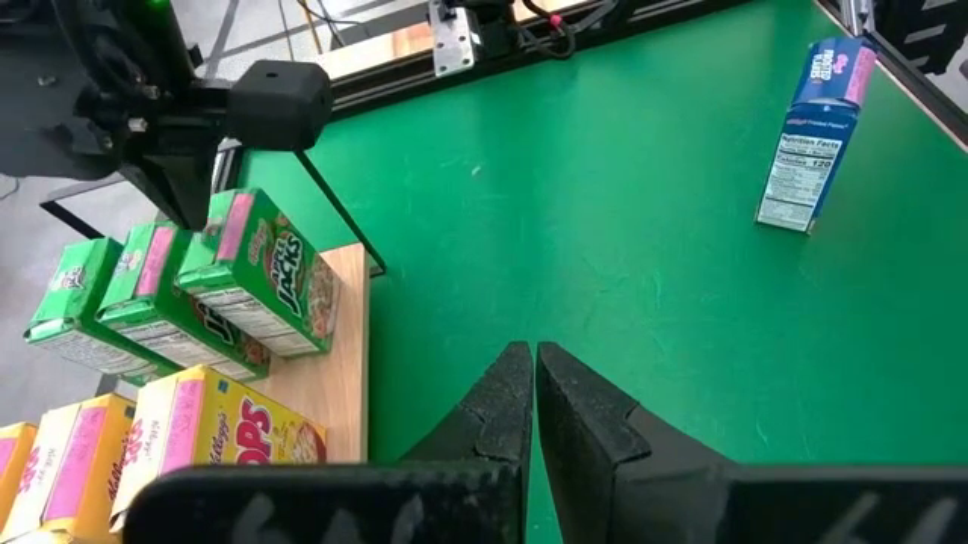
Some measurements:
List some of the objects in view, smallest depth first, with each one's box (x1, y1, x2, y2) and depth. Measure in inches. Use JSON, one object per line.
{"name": "yellow cereal box", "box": [0, 394, 135, 542], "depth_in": 9.3}
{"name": "yellow cereal box", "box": [112, 366, 325, 532], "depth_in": 9.6}
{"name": "green cereal box", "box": [98, 222, 269, 381], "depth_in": 11.7}
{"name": "green cereal box", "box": [24, 239, 182, 385], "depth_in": 11.9}
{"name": "green cereal box", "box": [175, 189, 339, 357], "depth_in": 12.3}
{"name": "blue cereal box", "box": [756, 38, 876, 233], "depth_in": 12.3}
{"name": "wooden shelf", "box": [248, 243, 369, 462], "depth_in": 14.7}

